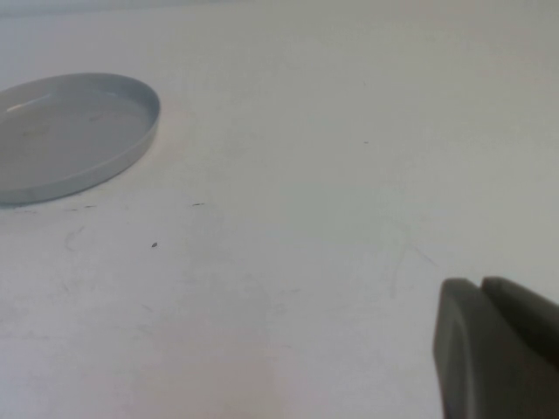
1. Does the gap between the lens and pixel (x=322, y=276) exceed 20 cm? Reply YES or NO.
YES
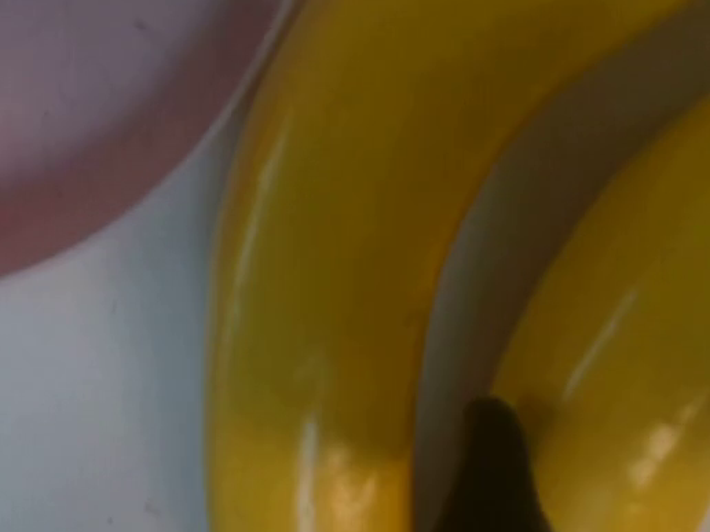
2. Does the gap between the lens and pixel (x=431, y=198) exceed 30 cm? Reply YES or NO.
NO
